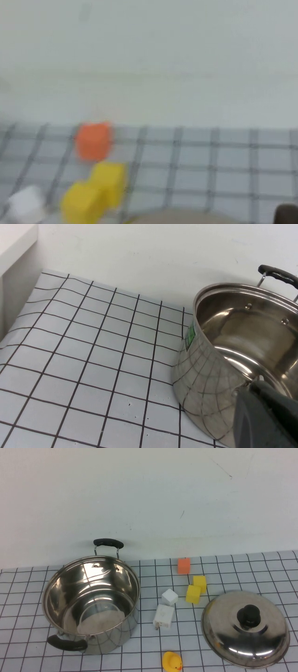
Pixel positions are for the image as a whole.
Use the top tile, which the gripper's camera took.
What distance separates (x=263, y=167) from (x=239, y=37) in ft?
0.533

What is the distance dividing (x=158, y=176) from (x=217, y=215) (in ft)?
0.375

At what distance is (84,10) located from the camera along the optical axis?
22.63 inches

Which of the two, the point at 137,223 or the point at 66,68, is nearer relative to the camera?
the point at 137,223

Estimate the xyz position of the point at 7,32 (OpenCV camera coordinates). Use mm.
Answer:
(-182, -103, 608)

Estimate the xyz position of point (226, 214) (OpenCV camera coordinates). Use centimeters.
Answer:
(8.8, 11.6, 55.4)

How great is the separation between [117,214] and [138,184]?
51mm

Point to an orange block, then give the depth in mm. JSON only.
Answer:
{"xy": [93, 140], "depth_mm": 617}

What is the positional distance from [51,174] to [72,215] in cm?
9.9

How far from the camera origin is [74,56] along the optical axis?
62.1 cm

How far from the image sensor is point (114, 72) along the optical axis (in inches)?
24.77

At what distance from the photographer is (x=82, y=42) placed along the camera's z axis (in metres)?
0.605

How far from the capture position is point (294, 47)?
57.3cm

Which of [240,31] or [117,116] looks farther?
[117,116]

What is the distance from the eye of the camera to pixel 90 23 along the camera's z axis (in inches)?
23.05

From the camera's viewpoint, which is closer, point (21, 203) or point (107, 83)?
point (21, 203)

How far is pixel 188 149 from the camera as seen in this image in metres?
0.638

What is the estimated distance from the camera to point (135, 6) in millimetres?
563
